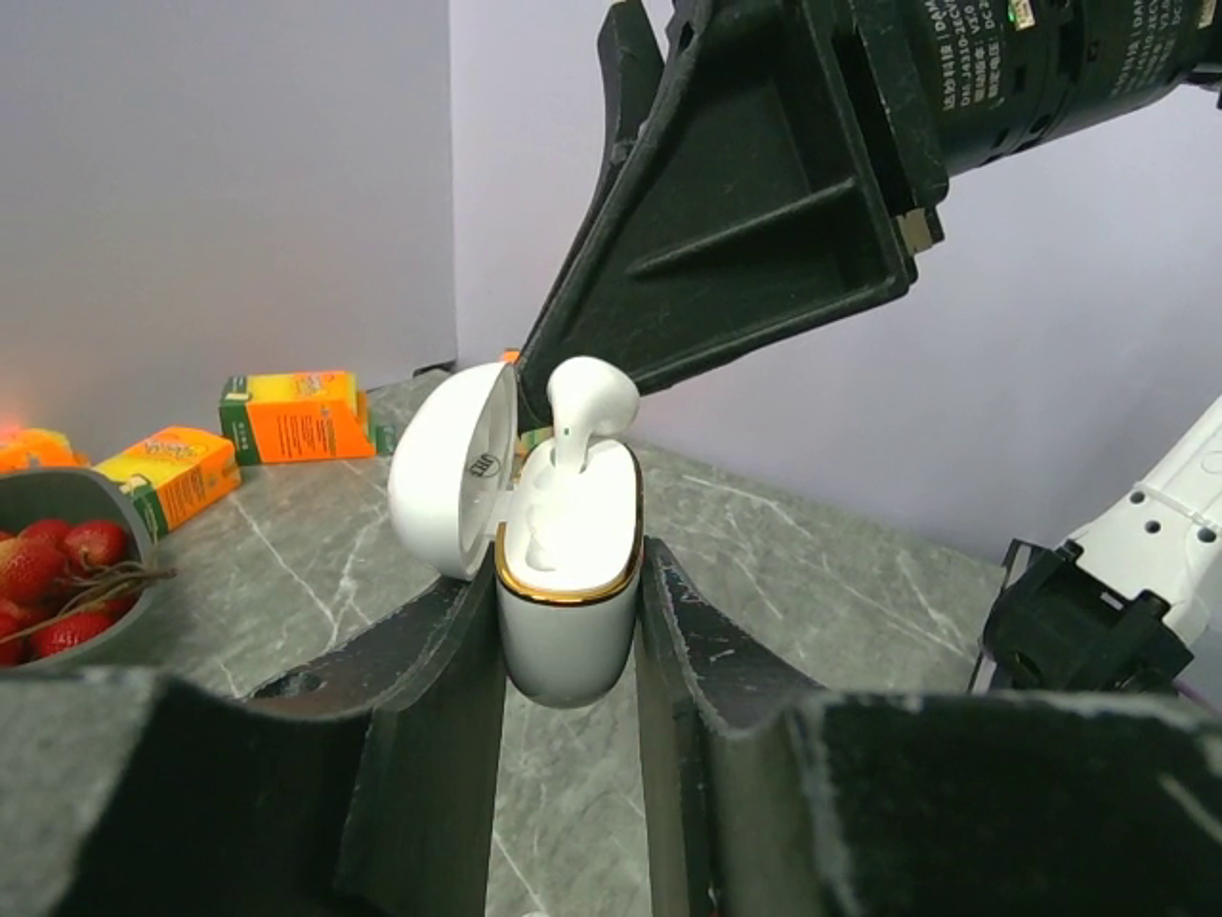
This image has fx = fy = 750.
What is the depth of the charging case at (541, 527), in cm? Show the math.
Physical size ≈ 5.1 cm
Endpoints: (433, 392), (631, 640)
Size in the image = √((631 − 433)² + (640 − 392)²) = 317 px
Depth = focal length × physical size ÷ size in the image = 750 × 5.1 ÷ 317 = 12.1 cm
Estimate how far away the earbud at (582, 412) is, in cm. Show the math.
Physical size ≈ 1.4 cm
Endpoints: (550, 380), (604, 434)
Size in the image = √((604 − 550)² + (434 − 380)²) = 76 px
Depth = focal length × physical size ÷ size in the image = 750 × 1.4 ÷ 76 = 13.8 cm
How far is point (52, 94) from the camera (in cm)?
58.5
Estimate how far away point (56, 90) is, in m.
0.587
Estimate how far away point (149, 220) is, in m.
0.674
